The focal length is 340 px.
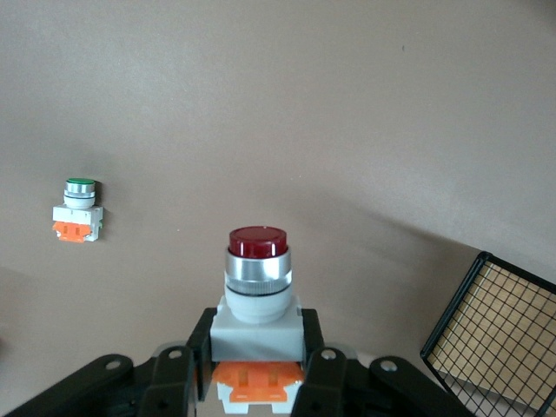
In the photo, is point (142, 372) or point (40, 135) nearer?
point (142, 372)

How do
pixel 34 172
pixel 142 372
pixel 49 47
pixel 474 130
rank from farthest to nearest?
pixel 474 130, pixel 34 172, pixel 49 47, pixel 142 372

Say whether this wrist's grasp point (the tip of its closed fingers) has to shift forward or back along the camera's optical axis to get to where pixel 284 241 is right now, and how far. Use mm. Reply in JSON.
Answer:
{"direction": "back", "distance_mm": 27}

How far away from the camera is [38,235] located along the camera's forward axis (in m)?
0.364

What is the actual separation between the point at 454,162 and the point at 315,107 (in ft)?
0.568

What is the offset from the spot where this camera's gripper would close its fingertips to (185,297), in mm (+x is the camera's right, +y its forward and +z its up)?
(-101, 228, -37)

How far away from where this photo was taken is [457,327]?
40.8 cm

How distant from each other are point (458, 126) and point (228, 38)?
26.7 centimetres

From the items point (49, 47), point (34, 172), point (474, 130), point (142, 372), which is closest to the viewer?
point (142, 372)

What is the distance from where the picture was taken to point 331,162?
1.225 feet

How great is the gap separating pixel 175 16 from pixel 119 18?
0.055 meters

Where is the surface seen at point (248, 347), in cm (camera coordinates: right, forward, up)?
(-1.3, 13.2, -5.3)

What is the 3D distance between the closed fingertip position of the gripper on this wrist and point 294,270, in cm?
23.4

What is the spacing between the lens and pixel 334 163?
14.73 inches

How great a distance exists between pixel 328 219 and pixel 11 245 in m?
0.351

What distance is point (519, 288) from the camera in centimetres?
35.4

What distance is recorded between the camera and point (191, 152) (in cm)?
35.9

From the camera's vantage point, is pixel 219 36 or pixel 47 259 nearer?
pixel 219 36

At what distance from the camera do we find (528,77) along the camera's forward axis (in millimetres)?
371

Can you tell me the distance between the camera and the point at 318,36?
0.345 metres

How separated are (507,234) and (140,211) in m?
0.435

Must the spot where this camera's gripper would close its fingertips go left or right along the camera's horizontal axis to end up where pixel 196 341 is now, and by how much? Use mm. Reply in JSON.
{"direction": "left", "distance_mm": 22}

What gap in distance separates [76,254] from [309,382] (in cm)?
36.3

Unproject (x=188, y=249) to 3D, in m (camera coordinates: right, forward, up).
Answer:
(-0.105, 0.381, -0.042)

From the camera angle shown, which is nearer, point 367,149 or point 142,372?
point 142,372

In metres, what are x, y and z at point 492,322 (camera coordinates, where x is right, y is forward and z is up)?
(0.232, 0.366, -0.121)

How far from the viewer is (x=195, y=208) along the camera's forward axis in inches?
14.65
